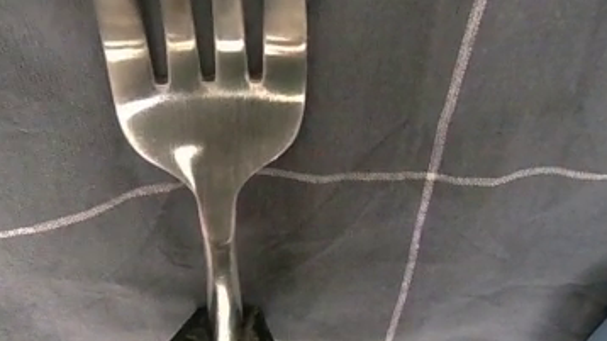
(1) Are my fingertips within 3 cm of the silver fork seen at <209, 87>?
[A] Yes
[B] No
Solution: [B]
